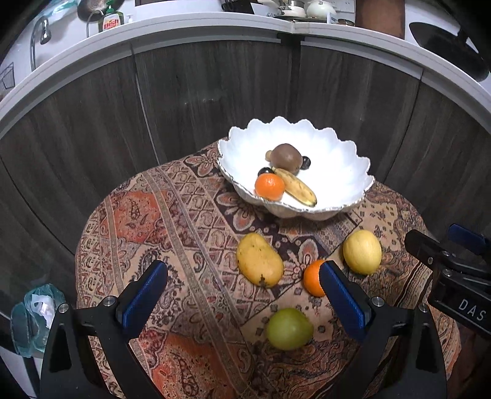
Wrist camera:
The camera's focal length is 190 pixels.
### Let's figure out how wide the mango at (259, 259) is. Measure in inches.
1.9 in

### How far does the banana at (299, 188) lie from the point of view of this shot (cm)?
29.3 cm

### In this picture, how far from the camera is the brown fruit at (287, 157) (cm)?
32.6 cm

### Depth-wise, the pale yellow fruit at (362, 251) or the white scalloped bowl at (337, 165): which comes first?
the pale yellow fruit

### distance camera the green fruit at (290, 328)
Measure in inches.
5.9 in

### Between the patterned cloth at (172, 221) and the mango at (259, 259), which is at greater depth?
the patterned cloth

